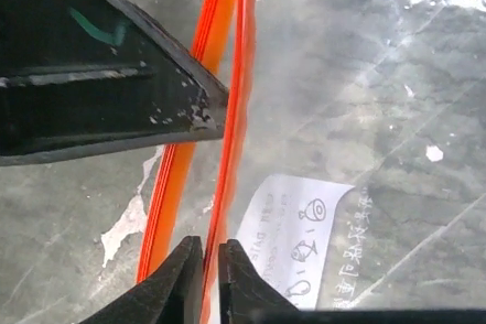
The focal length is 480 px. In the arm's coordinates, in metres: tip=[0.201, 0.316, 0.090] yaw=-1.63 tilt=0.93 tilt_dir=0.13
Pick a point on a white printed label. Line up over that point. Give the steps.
White printed label: pixel (285, 228)
Where the gripper would land: (258, 235)
Error right in the image: about 0.014 m
Error up in the image: about 0.004 m
Image right, in the arm's axes = (cos(yaw), sin(yaw)) = (cos(-1.63), sin(-1.63)) = (-0.059, -0.998)
Image up, in the arm's axes = (-sin(yaw), cos(yaw)) = (0.998, -0.059)
Move = error right * image right + error up * image up = 0.014 * (-0.059, -0.998) + 0.004 * (0.998, -0.059) = (0.003, -0.014) m
Goal = tip + move = (0.201, 0.316) + (0.003, -0.014) = (0.204, 0.302) m
Length of the move = sqrt(0.003^2 + (-0.014)^2) = 0.014 m
Lined up to begin with (within 0.02 m)? 0.014 < 0.02, so yes
